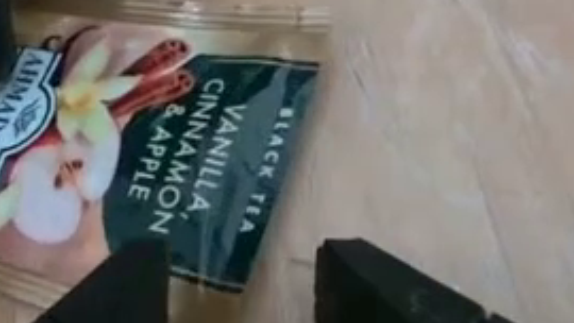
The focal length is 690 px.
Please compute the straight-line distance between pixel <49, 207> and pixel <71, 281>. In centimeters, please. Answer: 1.6 centimetres
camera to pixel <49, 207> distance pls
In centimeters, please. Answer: 12.6 centimetres
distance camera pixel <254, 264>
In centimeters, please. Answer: 11.4 centimetres
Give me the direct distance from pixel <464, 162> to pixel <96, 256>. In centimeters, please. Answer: 6.4 centimetres
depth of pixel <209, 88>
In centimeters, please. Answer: 13.1 centimetres
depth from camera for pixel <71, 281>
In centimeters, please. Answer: 11.8 centimetres
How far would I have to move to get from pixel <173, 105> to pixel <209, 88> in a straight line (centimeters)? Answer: 0.8 centimetres
